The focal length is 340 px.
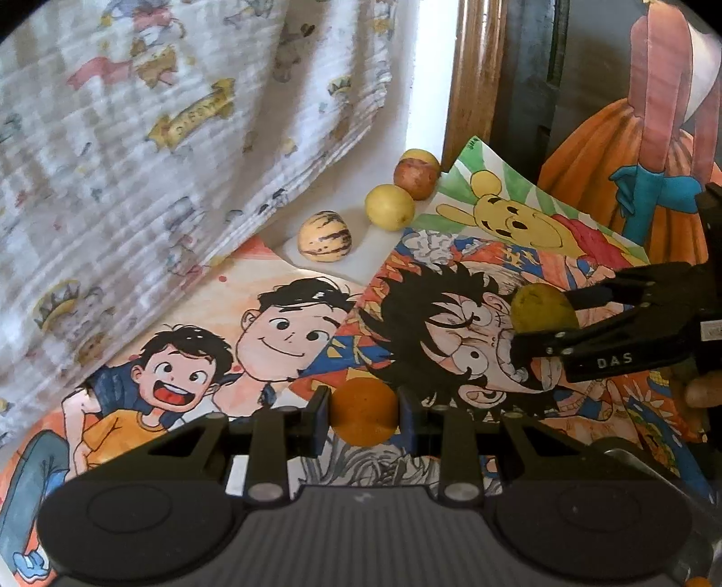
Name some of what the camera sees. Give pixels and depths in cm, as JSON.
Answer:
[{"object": "orange fruit", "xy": [363, 410], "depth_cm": 13.7}]

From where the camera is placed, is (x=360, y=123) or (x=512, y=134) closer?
(x=360, y=123)

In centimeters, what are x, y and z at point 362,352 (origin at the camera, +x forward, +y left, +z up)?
(24.9, 0.1, -2.9)

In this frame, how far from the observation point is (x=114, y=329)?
18.3 cm

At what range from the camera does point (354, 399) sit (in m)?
0.140

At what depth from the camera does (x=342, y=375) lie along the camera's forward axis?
230 mm

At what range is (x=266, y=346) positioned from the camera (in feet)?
0.819

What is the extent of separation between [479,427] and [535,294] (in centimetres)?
18.2

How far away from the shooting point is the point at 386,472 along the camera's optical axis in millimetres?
177

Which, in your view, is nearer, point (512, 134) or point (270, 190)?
point (270, 190)

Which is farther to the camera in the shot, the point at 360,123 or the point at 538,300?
the point at 360,123

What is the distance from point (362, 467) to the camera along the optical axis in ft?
0.582

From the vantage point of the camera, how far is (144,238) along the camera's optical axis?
17.9 cm

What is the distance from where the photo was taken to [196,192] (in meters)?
0.200

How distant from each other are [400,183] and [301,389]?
0.353m

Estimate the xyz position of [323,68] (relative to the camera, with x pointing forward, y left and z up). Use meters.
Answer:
(0.258, 0.038, 0.237)

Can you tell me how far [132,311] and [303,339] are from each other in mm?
132

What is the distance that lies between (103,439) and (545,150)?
0.856 meters
